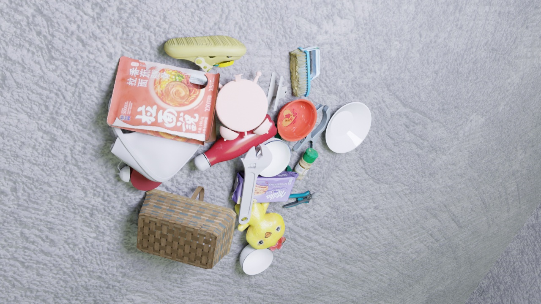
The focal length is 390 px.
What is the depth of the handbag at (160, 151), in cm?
91.5
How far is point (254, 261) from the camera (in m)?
1.260
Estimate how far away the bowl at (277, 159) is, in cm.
112.4
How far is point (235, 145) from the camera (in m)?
1.010
